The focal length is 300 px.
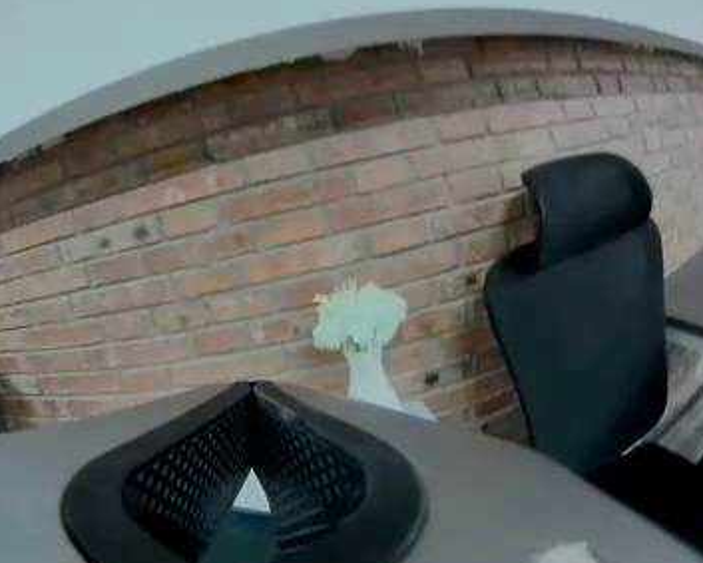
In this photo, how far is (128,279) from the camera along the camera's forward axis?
1.508 feet

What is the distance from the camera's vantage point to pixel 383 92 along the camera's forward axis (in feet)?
1.652

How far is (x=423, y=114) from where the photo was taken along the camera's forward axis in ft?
1.738

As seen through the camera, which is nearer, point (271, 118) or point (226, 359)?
point (271, 118)

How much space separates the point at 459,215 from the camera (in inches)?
22.93

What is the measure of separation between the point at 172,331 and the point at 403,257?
45.5 cm

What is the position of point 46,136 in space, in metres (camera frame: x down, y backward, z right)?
(-0.255, -0.311, -0.528)

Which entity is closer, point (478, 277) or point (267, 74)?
point (267, 74)

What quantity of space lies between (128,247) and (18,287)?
31.8 centimetres

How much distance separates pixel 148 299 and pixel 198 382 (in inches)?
7.61

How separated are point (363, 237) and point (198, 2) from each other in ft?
1.541

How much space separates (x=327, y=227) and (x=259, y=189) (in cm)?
13.7

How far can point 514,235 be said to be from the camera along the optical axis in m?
0.622

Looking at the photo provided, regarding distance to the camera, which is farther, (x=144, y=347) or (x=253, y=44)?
(x=144, y=347)

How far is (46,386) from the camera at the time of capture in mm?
454

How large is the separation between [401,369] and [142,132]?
0.676 m

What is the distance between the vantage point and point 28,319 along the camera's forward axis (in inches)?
16.38

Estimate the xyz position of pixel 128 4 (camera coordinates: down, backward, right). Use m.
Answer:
(-0.420, -0.249, -0.302)

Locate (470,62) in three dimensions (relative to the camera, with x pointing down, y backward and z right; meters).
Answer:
(-0.423, -0.533, 0.271)

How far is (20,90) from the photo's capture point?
0.225m

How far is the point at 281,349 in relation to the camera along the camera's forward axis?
1.811 feet
